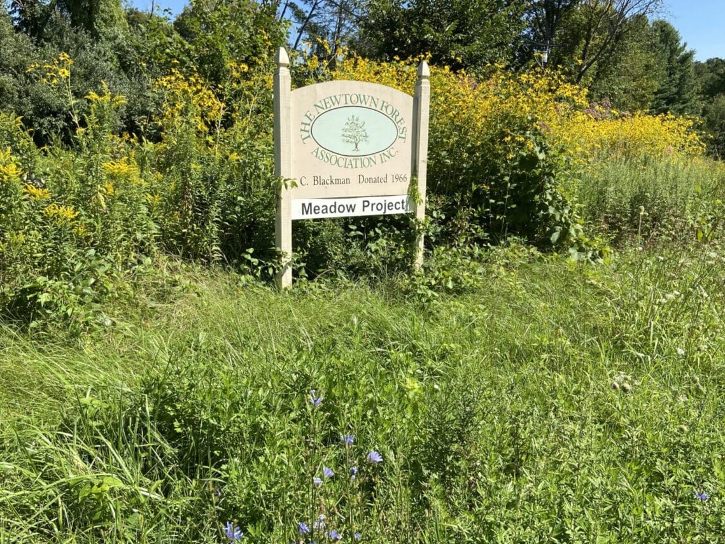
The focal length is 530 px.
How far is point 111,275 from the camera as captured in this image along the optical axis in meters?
3.42

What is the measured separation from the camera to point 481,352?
10.0 feet

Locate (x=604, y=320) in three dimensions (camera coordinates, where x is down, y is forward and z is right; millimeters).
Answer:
(318, 3426, 1553)

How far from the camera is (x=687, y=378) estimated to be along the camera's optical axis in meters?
2.87

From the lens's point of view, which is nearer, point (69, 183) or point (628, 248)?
point (69, 183)

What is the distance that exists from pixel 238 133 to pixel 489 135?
266 centimetres

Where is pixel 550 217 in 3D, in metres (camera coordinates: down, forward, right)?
(-0.54, 5.38, 1.88)

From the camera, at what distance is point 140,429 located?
219 centimetres

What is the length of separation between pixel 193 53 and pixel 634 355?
29.0 ft

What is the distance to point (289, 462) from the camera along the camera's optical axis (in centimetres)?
186

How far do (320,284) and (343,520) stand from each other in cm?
281

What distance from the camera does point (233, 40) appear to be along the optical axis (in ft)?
31.4

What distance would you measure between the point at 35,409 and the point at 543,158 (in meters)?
4.71

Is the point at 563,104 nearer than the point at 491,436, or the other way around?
the point at 491,436

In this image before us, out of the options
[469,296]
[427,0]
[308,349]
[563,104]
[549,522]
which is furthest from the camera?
[427,0]

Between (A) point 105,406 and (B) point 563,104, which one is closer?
(A) point 105,406

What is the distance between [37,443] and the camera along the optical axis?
2.04m

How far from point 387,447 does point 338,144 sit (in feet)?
9.72

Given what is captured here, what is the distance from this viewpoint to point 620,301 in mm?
3596

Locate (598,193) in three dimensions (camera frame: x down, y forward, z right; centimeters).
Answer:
(-93, 640, 280)

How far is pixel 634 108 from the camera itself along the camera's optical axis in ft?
89.1

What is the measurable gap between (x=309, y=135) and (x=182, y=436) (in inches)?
109

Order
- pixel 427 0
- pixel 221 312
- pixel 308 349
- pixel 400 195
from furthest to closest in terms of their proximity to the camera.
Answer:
1. pixel 427 0
2. pixel 400 195
3. pixel 221 312
4. pixel 308 349
